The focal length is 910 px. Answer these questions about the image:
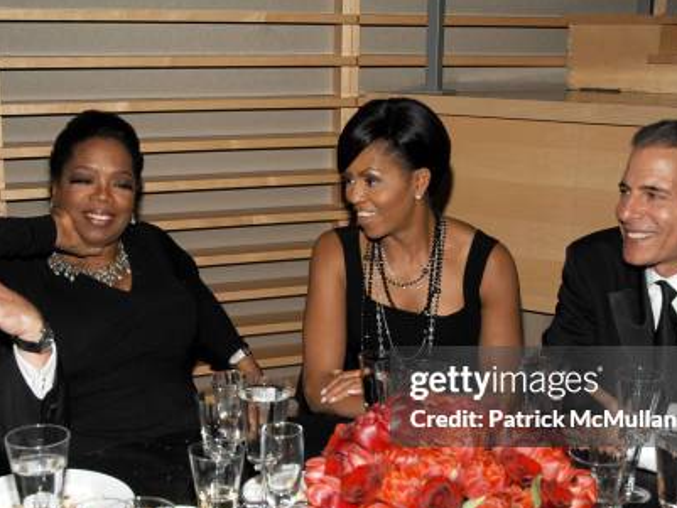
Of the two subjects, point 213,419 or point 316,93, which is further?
point 316,93

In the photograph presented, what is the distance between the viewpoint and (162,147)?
3.78 metres

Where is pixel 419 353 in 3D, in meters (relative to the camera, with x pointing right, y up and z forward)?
(0.25, -0.31, 2.85)

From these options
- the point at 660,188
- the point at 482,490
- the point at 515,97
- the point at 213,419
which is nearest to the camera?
the point at 482,490

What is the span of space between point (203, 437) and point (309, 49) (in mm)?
2760

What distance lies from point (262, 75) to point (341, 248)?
1605 millimetres

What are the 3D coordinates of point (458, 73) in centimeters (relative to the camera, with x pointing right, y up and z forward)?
(60, 90, 459)

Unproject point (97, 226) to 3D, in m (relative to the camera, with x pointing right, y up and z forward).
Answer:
(-0.69, 0.08, 2.57)

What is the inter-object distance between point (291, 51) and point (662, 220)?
225 cm

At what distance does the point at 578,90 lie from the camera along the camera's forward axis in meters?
3.91

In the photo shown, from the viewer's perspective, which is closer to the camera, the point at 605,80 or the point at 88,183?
the point at 88,183

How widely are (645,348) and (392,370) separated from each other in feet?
2.77

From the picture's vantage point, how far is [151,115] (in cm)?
398

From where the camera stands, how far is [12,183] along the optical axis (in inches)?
148

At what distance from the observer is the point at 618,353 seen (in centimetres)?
250

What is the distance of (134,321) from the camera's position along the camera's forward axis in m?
2.62

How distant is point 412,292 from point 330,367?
14.4 inches

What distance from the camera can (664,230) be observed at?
2.41 meters

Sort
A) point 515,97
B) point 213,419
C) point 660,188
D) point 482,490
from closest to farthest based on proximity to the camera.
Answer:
1. point 482,490
2. point 213,419
3. point 660,188
4. point 515,97

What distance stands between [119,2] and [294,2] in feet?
2.65

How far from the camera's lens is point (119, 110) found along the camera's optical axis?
12.2ft

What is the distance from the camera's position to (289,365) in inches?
169

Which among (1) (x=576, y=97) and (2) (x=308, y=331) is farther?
(1) (x=576, y=97)
